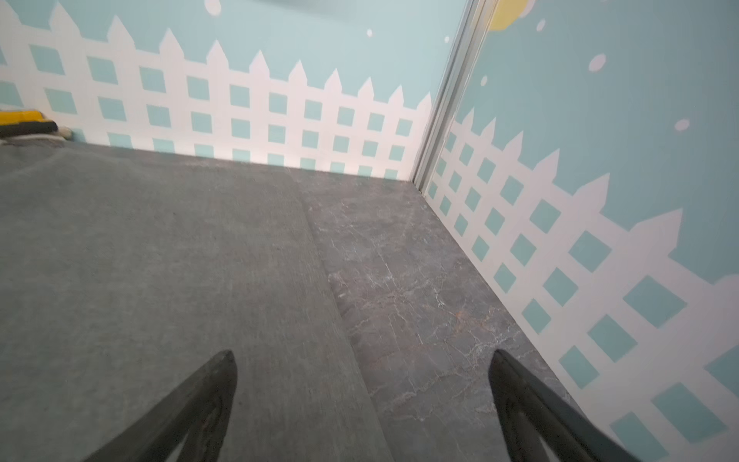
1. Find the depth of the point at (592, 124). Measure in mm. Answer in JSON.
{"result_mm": 262}
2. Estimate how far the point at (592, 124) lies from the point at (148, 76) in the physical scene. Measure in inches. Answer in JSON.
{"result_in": 23.3}
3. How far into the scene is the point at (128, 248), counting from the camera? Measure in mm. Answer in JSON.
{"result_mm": 208}
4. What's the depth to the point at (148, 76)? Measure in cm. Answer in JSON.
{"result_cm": 39.7}
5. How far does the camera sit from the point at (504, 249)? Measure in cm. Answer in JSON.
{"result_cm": 36.1}
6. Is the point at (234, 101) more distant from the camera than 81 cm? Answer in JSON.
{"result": false}
